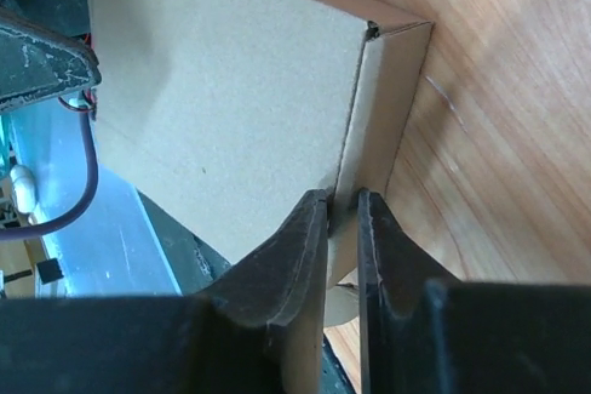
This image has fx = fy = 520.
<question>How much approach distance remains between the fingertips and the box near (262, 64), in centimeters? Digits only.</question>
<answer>3.0</answer>
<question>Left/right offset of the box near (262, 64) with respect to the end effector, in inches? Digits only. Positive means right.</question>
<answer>-0.7</answer>
